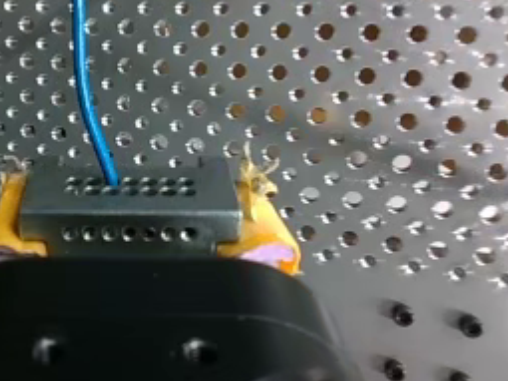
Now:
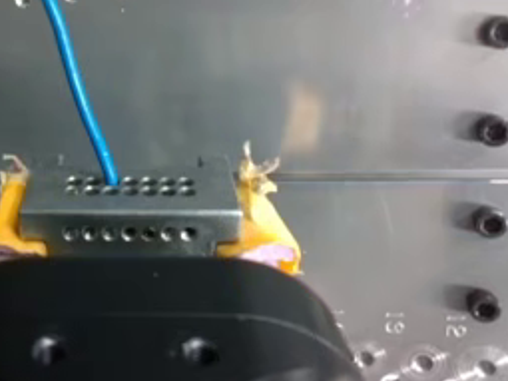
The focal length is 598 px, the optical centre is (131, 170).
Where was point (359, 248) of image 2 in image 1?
out of view
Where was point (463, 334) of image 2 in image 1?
out of view
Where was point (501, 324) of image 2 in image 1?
out of view
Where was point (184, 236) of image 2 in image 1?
moved
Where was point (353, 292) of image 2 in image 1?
out of view
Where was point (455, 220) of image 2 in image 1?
out of view
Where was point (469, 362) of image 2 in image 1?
out of view
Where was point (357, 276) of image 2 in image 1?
out of view
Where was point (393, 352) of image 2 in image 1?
out of view
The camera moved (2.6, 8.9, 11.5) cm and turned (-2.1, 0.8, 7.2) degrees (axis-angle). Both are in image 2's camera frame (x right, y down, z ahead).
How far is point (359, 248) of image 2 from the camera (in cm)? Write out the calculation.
In image 1: out of view, so can't triangulate
Depth ≈ 23.6 cm
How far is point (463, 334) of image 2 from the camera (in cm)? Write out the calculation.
In image 1: out of view, so can't triangulate
Depth ≈ 23.2 cm
